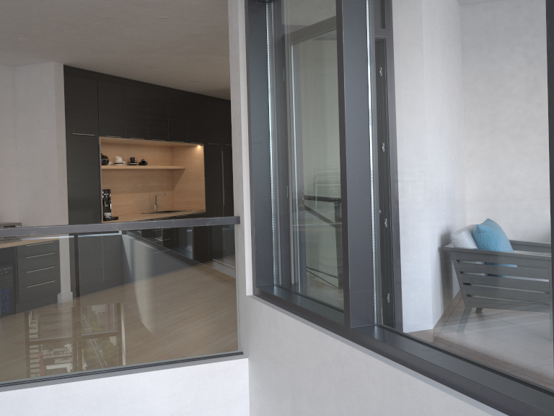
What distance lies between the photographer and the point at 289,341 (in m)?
3.46

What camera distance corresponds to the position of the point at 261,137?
4.03 meters

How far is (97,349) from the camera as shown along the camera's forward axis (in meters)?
3.85

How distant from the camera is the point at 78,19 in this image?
523 centimetres

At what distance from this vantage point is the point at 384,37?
2.76 meters

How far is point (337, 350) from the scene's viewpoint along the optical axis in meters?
2.95

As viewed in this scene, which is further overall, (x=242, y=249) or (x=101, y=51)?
(x=101, y=51)

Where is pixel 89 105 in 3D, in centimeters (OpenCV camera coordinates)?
(-225, -123, 763)

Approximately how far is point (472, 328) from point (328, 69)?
1541 mm

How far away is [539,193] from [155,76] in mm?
6933

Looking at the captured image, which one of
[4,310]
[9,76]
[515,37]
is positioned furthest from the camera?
[9,76]

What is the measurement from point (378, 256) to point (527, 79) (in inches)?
44.5

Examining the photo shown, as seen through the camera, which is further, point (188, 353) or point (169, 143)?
point (169, 143)

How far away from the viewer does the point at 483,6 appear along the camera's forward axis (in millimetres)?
2179

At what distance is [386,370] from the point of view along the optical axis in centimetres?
256

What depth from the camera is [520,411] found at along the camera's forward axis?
195 centimetres

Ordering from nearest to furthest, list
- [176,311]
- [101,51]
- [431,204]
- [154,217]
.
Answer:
[431,204] → [176,311] → [101,51] → [154,217]

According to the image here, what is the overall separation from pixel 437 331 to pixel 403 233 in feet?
1.40

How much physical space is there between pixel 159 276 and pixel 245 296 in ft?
1.85

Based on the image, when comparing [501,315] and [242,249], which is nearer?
[501,315]

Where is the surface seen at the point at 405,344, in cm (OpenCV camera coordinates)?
(52, 55, 262)

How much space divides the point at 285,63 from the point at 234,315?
5.38ft

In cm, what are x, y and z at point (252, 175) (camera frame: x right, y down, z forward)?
(-16, -21, 402)
